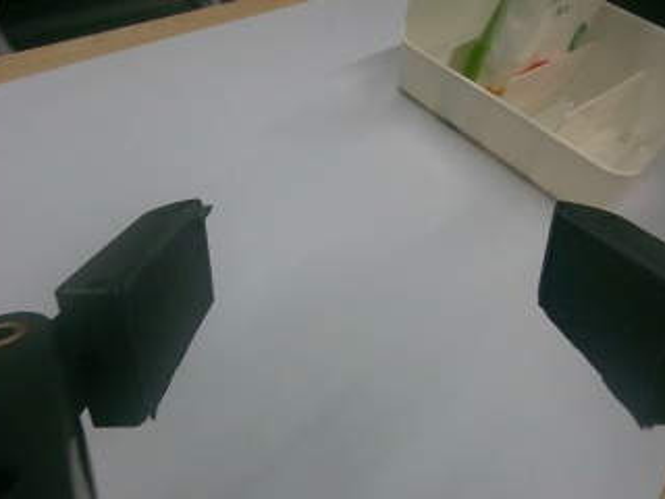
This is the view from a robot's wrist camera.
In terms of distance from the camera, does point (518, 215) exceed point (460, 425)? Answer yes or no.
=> Yes.
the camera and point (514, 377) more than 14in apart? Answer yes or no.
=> No.
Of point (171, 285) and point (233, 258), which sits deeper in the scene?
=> Point (233, 258).
